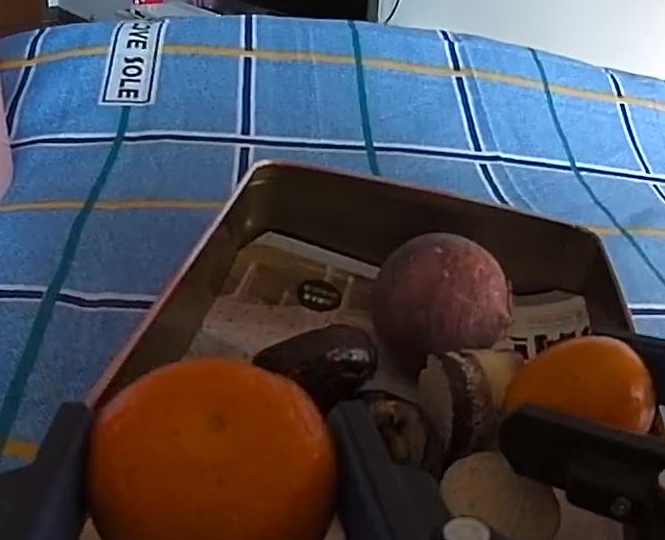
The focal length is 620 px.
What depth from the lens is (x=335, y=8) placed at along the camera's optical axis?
1.66m

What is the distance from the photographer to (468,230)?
243 millimetres

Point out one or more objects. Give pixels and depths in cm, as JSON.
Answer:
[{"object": "large orange", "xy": [211, 477], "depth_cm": 9.1}]

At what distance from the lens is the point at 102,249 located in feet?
0.84

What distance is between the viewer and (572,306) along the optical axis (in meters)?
0.24

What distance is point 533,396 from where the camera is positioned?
143 mm

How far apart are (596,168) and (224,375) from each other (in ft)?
1.29

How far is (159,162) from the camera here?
33.6 cm

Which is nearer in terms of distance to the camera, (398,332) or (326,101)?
(398,332)

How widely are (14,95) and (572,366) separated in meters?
0.37

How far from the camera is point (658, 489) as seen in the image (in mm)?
101

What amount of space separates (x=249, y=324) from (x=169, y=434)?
0.14m

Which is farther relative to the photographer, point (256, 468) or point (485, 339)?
point (485, 339)

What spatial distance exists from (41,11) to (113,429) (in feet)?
14.97

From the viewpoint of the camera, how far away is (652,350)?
150 millimetres

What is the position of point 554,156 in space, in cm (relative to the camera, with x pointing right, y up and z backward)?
(16.2, 7.9, -41.4)

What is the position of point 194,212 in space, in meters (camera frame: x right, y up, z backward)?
(-0.068, 0.028, -0.295)

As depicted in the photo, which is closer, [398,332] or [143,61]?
[398,332]
